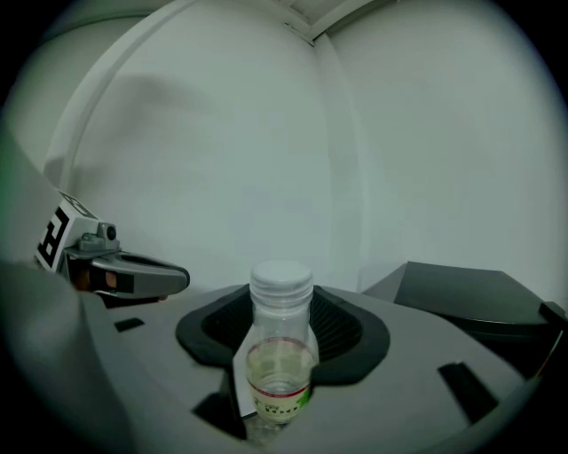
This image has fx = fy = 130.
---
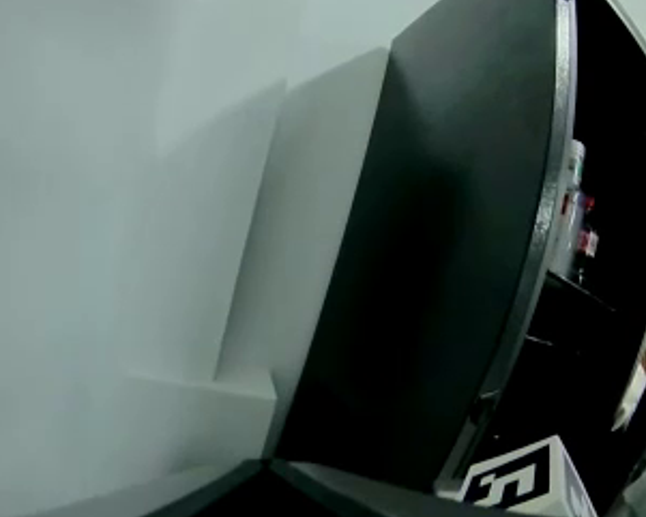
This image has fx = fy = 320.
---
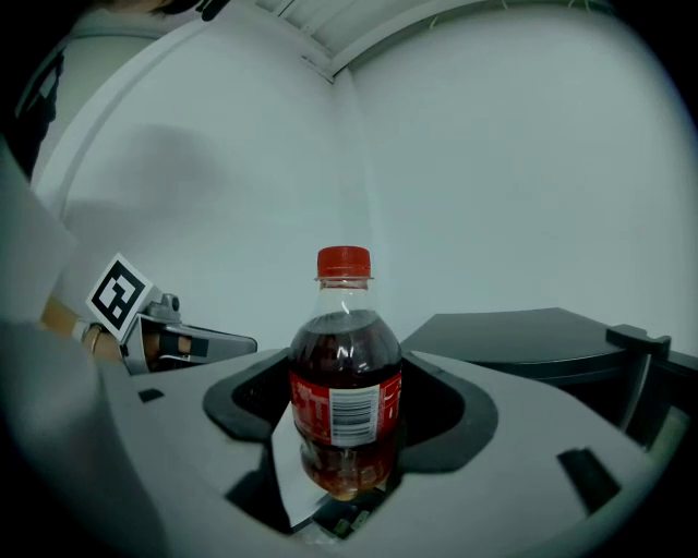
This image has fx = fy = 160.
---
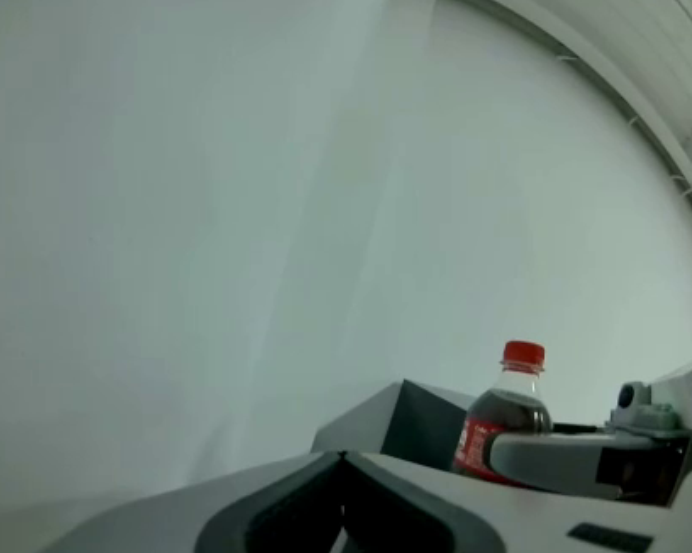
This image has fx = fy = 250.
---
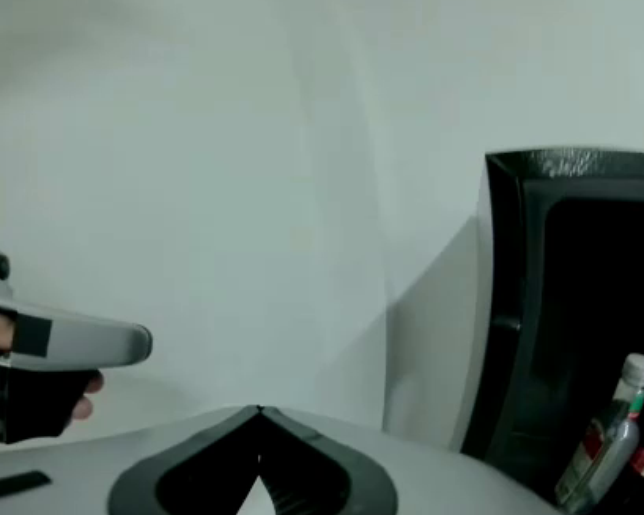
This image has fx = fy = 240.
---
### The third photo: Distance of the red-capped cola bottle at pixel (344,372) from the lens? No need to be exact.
around 2 inches

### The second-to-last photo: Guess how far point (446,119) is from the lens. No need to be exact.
around 28 inches

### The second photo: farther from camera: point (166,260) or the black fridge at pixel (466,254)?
point (166,260)

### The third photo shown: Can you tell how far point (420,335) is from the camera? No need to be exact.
around 12 inches

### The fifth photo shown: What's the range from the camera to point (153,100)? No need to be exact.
around 11 inches

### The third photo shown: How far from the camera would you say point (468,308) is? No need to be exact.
around 17 inches

